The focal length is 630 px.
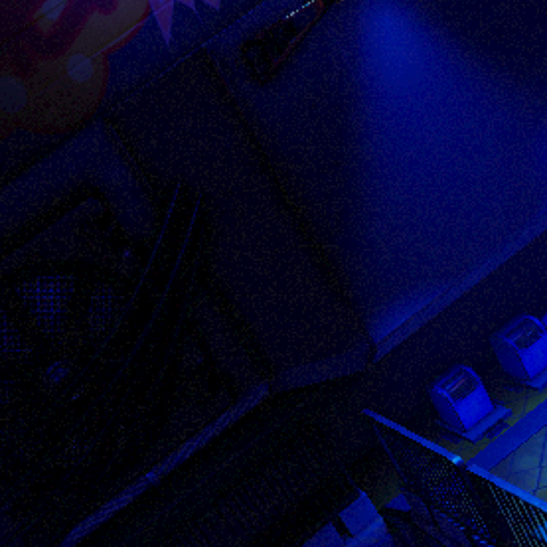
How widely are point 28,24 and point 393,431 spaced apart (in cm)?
890

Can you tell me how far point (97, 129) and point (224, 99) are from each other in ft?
6.97

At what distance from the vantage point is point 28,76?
34.5ft

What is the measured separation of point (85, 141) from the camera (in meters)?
10.0

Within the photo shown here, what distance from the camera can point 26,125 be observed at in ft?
34.6

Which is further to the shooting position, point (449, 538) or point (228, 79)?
point (449, 538)

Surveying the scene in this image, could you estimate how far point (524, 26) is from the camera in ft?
37.9

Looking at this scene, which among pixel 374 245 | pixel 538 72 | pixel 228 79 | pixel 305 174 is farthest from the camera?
pixel 538 72

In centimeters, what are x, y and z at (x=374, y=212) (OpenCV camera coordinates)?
(149, -89, 1075)

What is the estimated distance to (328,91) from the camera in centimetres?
1019

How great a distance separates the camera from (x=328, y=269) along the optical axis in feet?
34.4

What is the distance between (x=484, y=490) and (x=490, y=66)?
6.64m

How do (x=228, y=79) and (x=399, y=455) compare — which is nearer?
(x=228, y=79)

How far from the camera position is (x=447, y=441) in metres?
13.7

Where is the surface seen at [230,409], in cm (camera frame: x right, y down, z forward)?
(-86, 260, 1172)

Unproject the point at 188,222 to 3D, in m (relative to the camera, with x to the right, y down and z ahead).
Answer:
(-1.41, -0.77, 10.15)

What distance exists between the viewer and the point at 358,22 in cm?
1027

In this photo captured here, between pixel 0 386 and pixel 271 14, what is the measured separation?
6.80 meters

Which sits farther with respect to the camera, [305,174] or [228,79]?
[305,174]

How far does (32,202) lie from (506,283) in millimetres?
10519

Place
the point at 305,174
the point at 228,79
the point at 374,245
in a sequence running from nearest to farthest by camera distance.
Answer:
1. the point at 228,79
2. the point at 305,174
3. the point at 374,245

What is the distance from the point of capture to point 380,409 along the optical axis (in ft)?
46.8

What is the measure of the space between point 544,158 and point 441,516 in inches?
246
